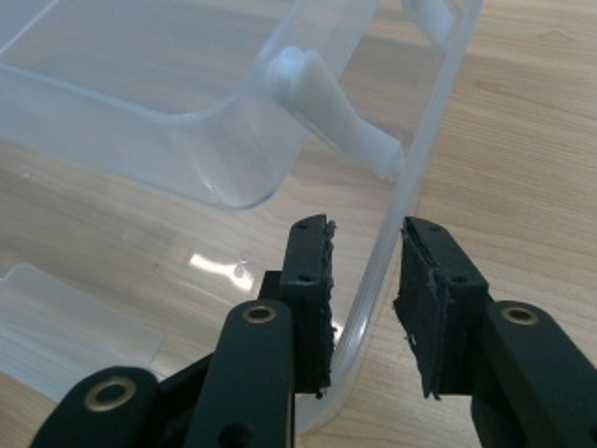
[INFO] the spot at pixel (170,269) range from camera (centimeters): 21.7
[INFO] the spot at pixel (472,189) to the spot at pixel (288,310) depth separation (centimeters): 13.8
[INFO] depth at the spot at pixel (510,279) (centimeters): 18.5
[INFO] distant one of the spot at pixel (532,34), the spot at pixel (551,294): spot at pixel (532,34)
